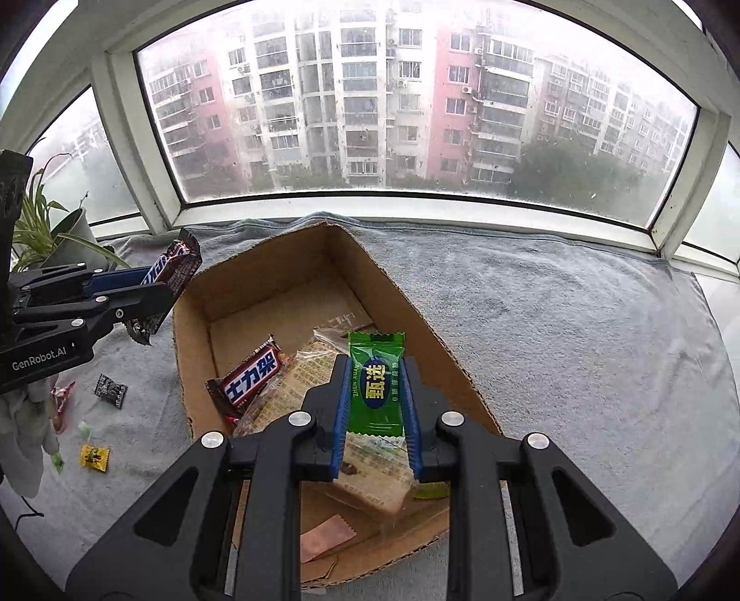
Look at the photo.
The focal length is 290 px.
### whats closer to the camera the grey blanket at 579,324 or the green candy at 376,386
The green candy.

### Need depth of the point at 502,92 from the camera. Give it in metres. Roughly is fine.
0.23 m.

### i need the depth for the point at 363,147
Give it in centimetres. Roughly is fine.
31 cm.

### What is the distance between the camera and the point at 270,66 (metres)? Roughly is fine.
0.23 m.

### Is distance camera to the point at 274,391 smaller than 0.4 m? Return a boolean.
True

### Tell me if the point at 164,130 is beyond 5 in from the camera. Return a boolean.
True

